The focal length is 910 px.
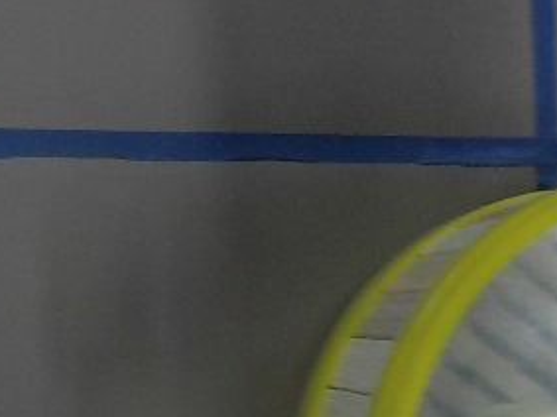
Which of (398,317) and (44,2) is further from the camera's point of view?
(44,2)

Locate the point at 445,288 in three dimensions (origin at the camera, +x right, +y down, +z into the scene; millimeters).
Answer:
(47, 23, 262)

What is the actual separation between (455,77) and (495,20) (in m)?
0.027

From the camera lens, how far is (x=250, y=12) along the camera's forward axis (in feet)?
1.031

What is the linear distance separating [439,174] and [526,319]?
0.201ft

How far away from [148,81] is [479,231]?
11.6 centimetres

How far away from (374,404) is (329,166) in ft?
0.306

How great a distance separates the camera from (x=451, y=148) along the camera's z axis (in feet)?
1.088

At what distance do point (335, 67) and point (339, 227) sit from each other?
55 mm

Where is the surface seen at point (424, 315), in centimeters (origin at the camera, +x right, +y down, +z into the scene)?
(4.1, 3.0, 26.0)

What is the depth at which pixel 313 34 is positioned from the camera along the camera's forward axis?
0.321 meters

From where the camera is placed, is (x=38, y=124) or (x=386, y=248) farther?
(x=386, y=248)

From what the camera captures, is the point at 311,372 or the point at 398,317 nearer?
the point at 398,317

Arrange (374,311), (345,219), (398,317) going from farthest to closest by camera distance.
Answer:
(345,219) > (374,311) > (398,317)

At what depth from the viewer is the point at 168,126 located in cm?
30.2

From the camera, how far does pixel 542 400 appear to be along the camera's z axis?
30.1 cm

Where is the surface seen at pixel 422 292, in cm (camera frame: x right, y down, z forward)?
(4.2, 2.5, 27.2)

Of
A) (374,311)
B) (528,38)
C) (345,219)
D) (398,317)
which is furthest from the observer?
(528,38)

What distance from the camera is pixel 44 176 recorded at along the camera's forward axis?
0.288m

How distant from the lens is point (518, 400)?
297mm

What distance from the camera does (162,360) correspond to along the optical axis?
293mm

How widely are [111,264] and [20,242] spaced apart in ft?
0.097

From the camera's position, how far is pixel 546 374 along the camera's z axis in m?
0.302
